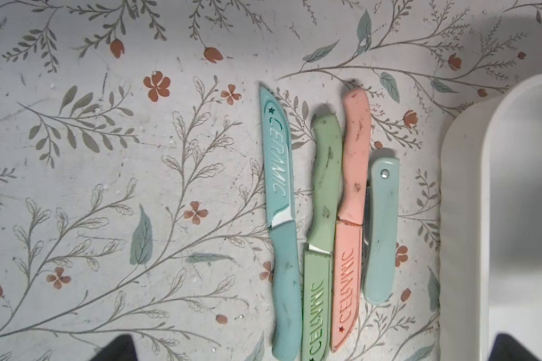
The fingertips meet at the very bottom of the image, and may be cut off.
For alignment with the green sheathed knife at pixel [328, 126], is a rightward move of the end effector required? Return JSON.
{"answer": true}
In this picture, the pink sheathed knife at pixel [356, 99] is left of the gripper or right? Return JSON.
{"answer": "right"}
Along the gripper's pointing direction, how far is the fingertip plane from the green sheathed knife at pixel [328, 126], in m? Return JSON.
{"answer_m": 0.156}
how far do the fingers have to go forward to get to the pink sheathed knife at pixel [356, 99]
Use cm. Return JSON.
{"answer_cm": 16.6}
